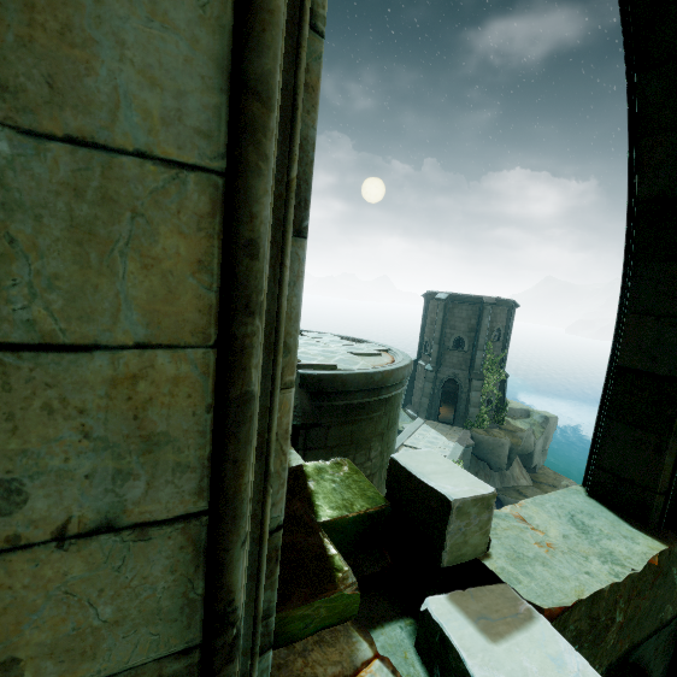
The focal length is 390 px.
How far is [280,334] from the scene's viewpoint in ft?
3.50

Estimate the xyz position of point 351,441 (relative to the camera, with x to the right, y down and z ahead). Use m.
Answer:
(0.24, 1.81, 6.66)

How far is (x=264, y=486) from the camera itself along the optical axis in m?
1.12

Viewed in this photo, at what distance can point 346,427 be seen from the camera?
21.5 ft

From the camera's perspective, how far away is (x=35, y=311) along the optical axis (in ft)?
2.31

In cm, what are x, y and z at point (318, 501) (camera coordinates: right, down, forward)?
(-12, 102, 237)

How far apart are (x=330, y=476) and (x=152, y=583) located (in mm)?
1867

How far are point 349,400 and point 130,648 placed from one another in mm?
5534

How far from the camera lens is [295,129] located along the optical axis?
1.00 metres

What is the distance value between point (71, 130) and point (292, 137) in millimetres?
483

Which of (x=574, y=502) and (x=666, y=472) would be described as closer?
(x=666, y=472)

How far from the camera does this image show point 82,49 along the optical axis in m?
0.68

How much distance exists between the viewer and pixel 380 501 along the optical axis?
2446mm

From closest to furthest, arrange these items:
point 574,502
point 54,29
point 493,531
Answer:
1. point 54,29
2. point 493,531
3. point 574,502

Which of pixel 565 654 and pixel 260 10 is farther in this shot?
pixel 565 654

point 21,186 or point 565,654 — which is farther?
point 565,654

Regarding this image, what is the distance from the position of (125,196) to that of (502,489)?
30754mm

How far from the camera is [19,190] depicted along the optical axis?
67cm

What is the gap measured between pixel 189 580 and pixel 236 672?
338 millimetres

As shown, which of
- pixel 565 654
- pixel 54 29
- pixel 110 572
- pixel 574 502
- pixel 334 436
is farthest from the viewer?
pixel 334 436

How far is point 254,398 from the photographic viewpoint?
35.2 inches

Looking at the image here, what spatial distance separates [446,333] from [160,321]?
29443mm

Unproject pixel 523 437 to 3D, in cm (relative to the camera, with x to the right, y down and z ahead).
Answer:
(1421, 766, 2855)
